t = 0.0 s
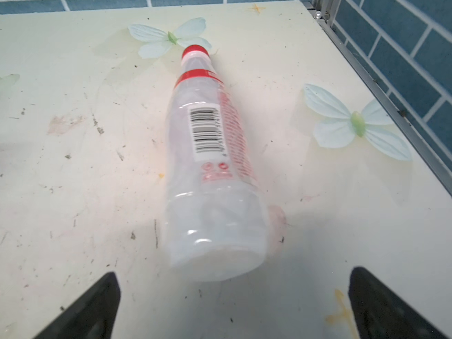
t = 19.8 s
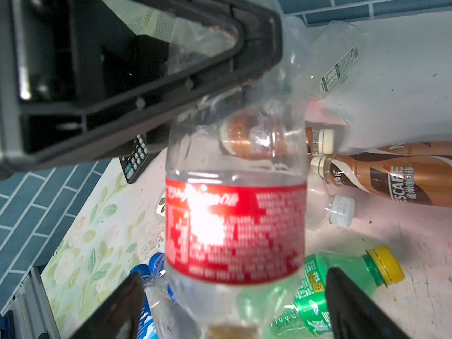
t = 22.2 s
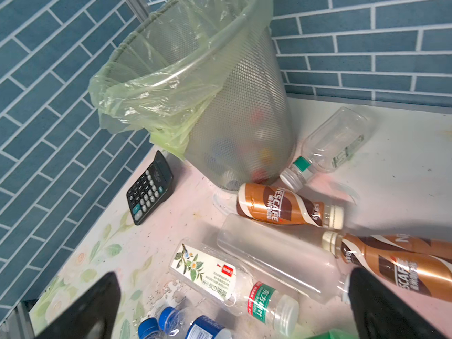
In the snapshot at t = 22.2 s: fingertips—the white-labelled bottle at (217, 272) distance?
Around 0.278 metres to the white-labelled bottle at (217, 272).
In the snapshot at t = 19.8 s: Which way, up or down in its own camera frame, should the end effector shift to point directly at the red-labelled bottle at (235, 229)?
Needs to go up.
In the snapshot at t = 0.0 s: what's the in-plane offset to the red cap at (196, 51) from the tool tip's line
Move the gripper 0.032 metres to the left and 0.064 metres up.
